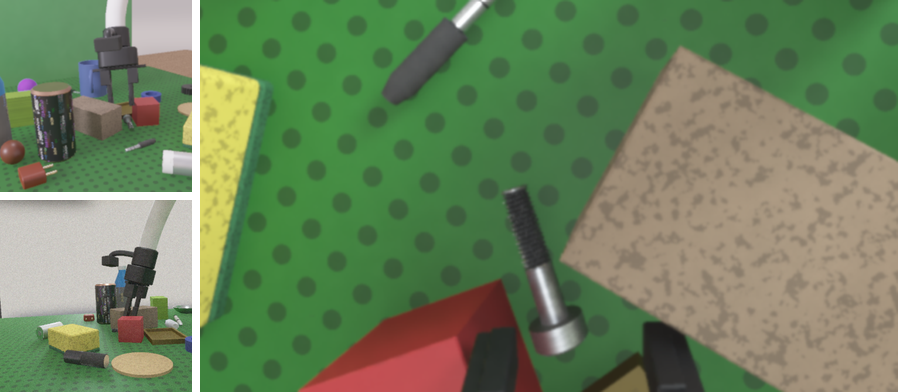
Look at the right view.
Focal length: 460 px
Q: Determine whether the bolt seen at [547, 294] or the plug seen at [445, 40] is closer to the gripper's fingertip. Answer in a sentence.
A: The bolt is the nearer one.
